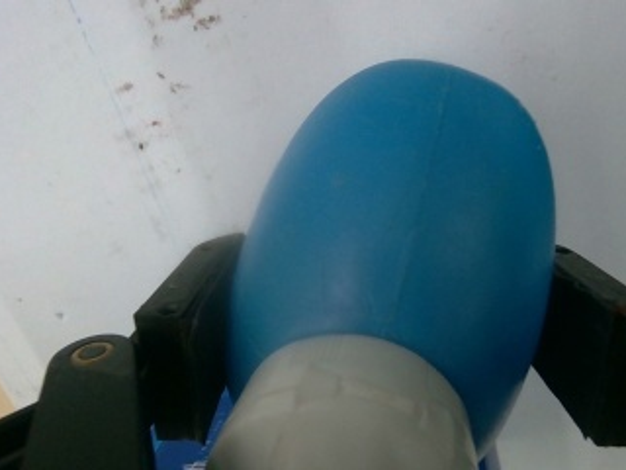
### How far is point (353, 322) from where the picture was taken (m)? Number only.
0.067

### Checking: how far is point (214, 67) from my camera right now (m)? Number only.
0.215

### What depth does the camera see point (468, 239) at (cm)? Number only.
7.1

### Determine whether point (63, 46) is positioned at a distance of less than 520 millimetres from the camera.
yes

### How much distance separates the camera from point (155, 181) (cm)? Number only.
24.6

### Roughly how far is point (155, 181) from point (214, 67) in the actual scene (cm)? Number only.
7.3

